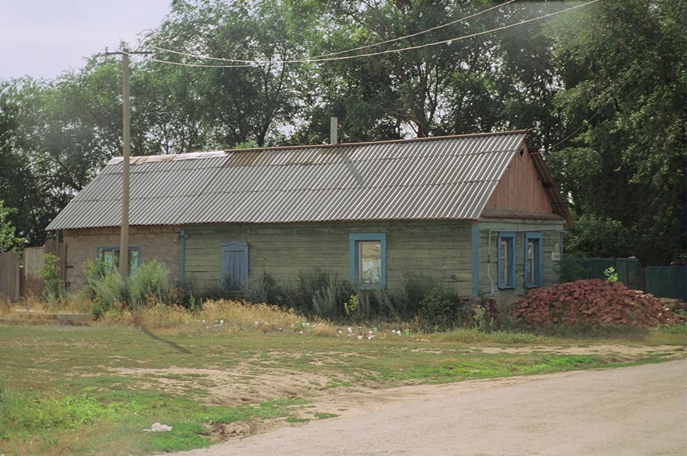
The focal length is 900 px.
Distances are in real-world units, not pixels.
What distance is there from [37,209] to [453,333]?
34.8m

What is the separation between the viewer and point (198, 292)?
2802 centimetres

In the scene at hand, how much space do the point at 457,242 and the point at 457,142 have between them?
489cm

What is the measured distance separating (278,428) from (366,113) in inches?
1428

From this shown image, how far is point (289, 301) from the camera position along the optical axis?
26.1 meters

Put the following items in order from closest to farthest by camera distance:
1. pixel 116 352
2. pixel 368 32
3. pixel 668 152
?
pixel 116 352 < pixel 668 152 < pixel 368 32

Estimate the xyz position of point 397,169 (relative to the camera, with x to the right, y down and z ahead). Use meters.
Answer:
(1.67, -1.82, 27.88)

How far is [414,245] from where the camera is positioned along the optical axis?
25125mm

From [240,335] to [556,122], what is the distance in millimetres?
26173

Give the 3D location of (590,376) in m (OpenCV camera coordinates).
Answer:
(3.97, 2.39, 14.43)

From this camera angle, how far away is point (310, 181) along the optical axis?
28922 mm

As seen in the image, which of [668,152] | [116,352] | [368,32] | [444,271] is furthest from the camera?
[368,32]

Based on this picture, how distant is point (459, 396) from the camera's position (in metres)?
12.5

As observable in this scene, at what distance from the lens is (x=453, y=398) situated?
1229 centimetres

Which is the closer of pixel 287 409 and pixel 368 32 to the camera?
pixel 287 409

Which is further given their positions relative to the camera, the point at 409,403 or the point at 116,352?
the point at 116,352

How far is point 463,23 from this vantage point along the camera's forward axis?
145 ft

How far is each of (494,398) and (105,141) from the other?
4458 cm

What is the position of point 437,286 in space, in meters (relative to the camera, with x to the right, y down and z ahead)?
(2.55, 1.57, 24.27)

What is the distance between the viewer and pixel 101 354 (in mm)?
17000

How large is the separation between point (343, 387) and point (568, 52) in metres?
30.4

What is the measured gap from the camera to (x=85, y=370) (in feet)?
47.1

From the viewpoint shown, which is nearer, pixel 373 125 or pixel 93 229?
pixel 93 229
